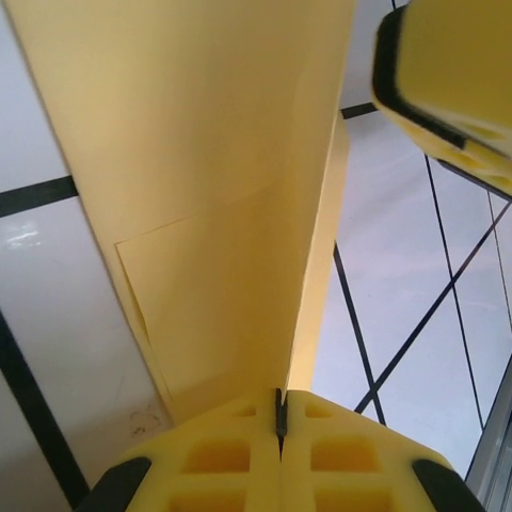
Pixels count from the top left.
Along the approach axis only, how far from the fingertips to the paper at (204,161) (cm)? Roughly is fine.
around 4 cm
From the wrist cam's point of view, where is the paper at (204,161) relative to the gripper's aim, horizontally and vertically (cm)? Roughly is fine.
left: 2 cm, up: 5 cm
